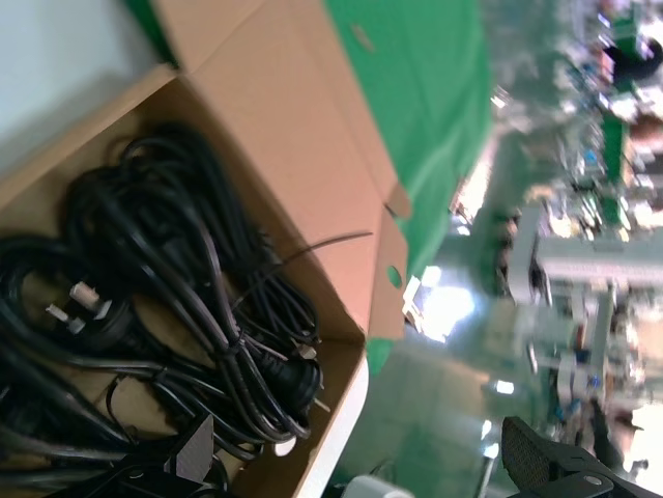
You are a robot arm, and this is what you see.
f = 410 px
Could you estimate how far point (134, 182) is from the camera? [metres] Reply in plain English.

About 0.22 meters from the camera.

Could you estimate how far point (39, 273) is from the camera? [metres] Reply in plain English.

About 0.19 meters from the camera.

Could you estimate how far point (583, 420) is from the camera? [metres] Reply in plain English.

About 4.62 meters from the camera.

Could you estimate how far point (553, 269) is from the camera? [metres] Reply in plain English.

About 3.17 meters from the camera.

